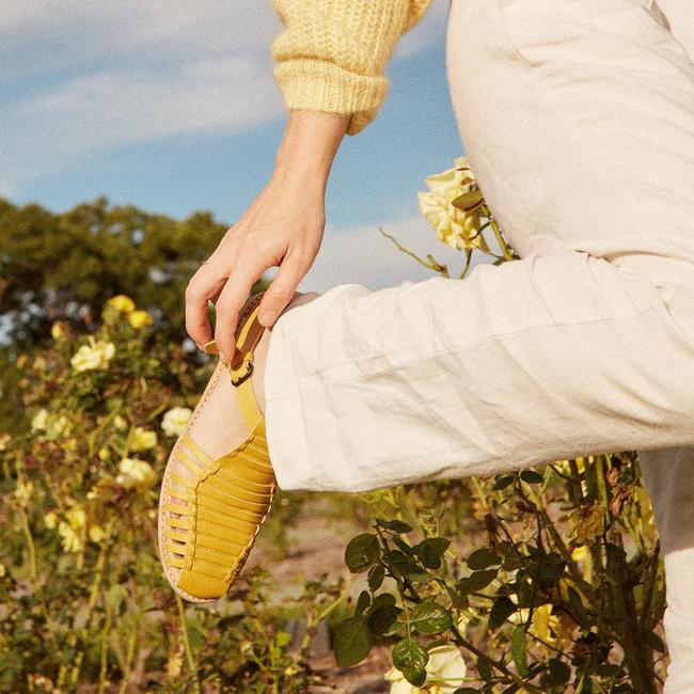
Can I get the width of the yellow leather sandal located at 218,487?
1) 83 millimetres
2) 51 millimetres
1

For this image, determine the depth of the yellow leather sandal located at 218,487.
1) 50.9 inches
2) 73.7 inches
1

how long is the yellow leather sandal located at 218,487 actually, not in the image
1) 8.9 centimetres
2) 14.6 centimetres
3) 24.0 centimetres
3

